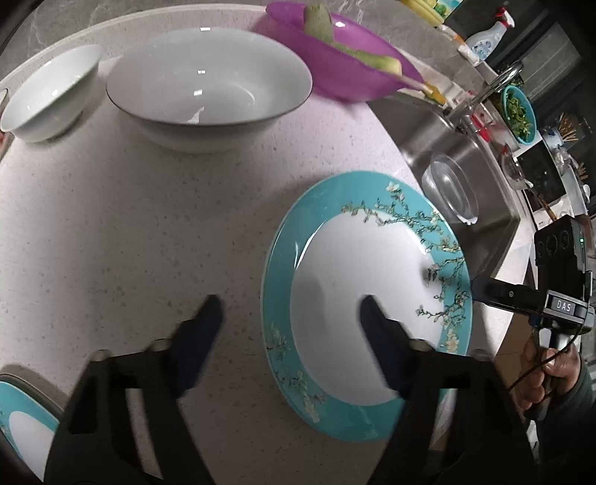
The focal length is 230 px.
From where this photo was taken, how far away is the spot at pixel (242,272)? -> 5 inches
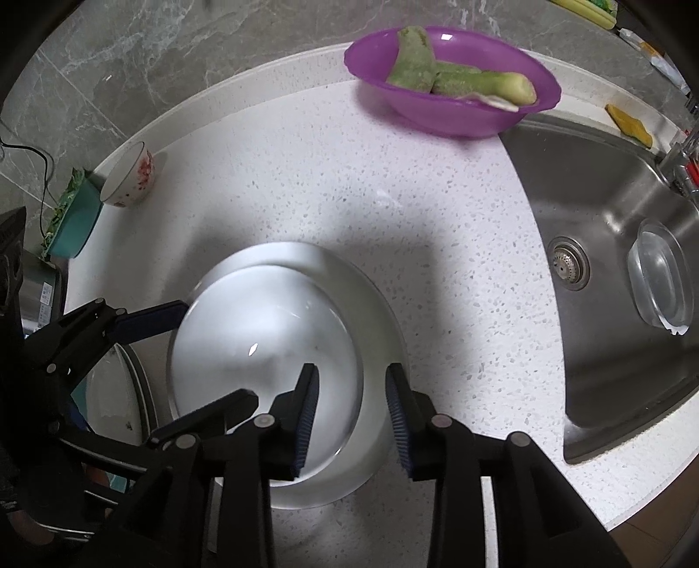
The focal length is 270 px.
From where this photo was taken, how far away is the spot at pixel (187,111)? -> 11 inches
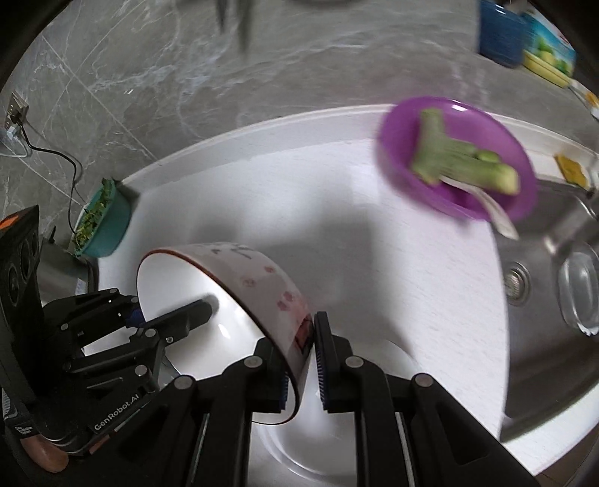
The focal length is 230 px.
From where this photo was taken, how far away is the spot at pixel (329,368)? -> 3 inches
